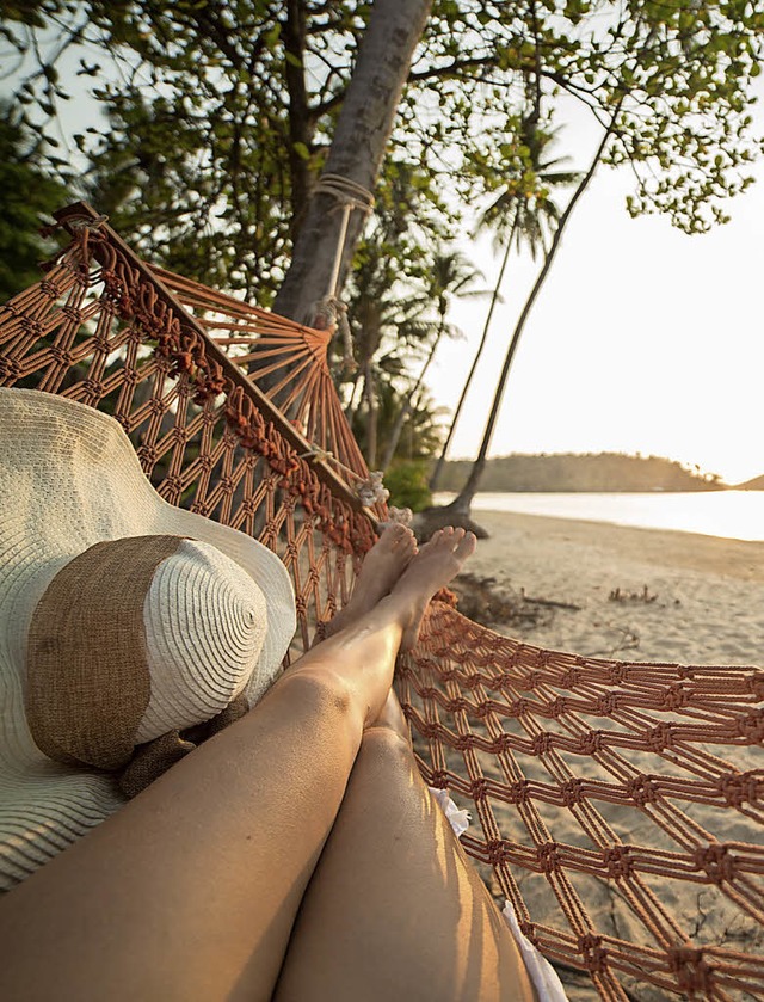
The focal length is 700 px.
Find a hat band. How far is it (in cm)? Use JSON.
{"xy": [92, 652], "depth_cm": 54.5}
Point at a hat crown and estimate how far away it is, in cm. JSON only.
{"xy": [198, 638], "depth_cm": 56.5}
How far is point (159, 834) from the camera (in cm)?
47.2
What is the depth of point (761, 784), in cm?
57.6
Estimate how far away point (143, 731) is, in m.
0.56
